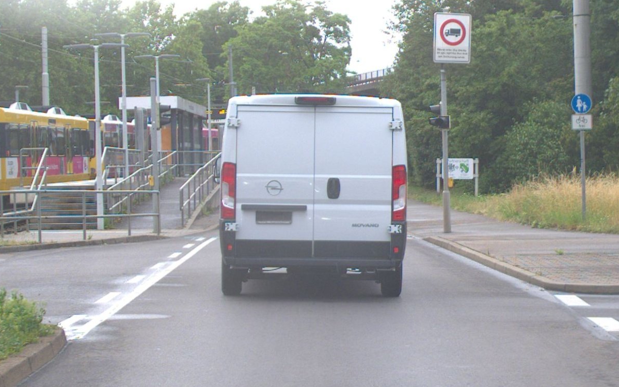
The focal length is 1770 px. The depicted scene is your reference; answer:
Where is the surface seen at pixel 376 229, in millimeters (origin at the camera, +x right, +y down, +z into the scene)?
(689, 368, 18333)

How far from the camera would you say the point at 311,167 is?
18336 mm

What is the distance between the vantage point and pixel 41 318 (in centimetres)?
1341

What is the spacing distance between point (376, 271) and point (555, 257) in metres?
5.83

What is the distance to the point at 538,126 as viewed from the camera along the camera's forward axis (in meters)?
54.4

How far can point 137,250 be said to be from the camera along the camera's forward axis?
26684mm

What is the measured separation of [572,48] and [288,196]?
40.2 metres

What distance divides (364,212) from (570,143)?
35.1 m

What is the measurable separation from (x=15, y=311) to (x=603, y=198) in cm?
2523

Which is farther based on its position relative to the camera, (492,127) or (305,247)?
(492,127)

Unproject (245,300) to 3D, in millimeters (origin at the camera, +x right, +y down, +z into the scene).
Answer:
(-642, 1073, 17873)

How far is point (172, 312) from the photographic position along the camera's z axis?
16312 millimetres

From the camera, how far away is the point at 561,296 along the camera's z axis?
62.1ft

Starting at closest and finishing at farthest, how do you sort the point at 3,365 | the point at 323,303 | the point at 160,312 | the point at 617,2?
1. the point at 3,365
2. the point at 160,312
3. the point at 323,303
4. the point at 617,2

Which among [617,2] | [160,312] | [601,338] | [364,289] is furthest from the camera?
[617,2]

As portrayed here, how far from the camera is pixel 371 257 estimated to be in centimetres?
1826

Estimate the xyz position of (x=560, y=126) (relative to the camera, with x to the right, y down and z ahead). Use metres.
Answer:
(7.56, -2.00, 53.19)

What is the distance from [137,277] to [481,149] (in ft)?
124

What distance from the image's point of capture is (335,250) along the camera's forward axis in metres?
18.3

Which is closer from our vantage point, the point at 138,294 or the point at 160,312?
the point at 160,312

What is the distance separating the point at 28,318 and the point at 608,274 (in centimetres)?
964

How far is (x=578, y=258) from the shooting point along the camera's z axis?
24353mm

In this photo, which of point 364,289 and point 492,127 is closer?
point 364,289
